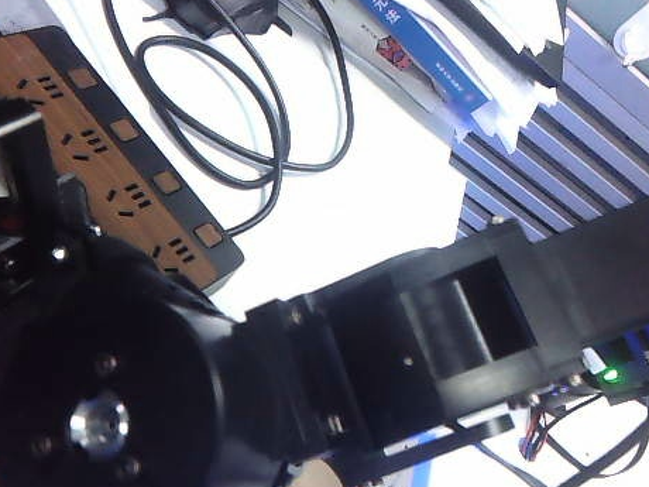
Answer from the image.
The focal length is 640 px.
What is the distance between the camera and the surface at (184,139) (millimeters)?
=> 454 millimeters
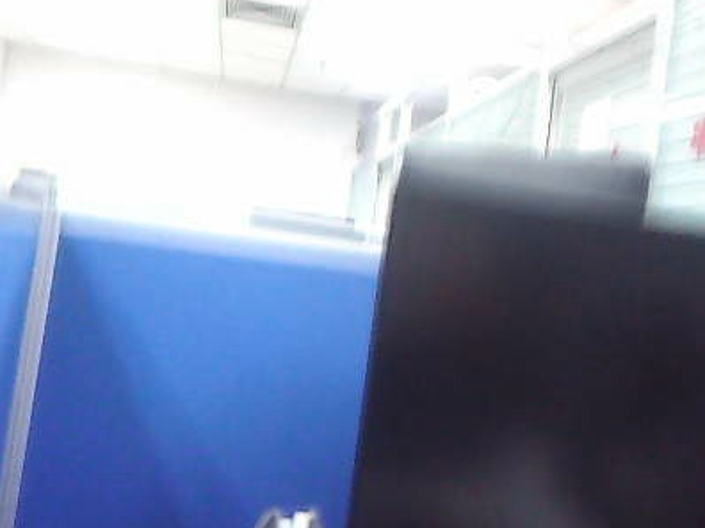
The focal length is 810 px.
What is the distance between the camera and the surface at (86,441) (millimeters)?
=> 640 millimeters
